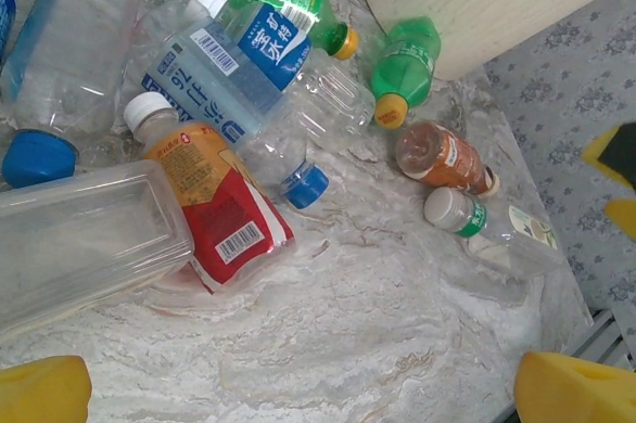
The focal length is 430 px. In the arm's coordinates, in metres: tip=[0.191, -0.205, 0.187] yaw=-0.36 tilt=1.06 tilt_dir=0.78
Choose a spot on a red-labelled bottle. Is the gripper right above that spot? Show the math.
Red-labelled bottle: at (214, 202)
Going straight down, the gripper lands at: (101, 407)
Offset right in the picture ≈ 0.024 m
Offset up in the picture ≈ 0.101 m
Picture right, in the arm's axes = (cos(yaw), sin(yaw)) = (cos(-0.36), sin(-0.36)) = (0.936, -0.352)
Picture up, in the arm's axes = (-sin(yaw), cos(yaw)) = (0.352, 0.936)
Move = offset right * picture right + offset up * picture up = 0.024 * (0.936, -0.352) + 0.101 * (0.352, 0.936) = (0.058, 0.086) m
Goal = tip + move = (0.191, -0.205) + (0.058, 0.086) = (0.249, -0.119) m
Length of the move = sqrt(0.058^2 + 0.086^2) = 0.104 m
Lined up (within 0.02 m)? 0.104 >= 0.02, so no
